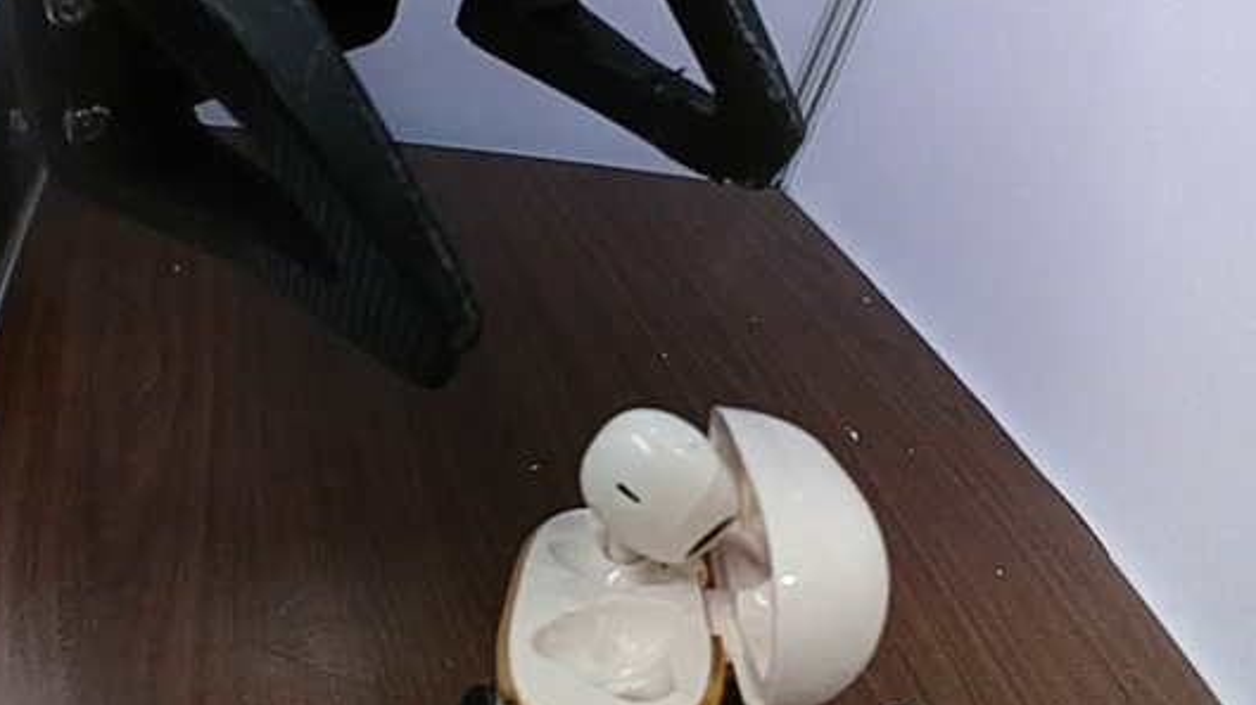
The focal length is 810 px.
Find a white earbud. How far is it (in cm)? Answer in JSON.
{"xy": [656, 485], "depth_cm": 8.4}
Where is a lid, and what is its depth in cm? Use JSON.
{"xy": [798, 604], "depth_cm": 7.2}
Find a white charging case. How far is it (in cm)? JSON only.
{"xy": [613, 663], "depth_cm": 7.3}
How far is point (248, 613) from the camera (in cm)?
28.7
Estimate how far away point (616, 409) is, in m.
0.47
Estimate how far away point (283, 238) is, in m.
0.09
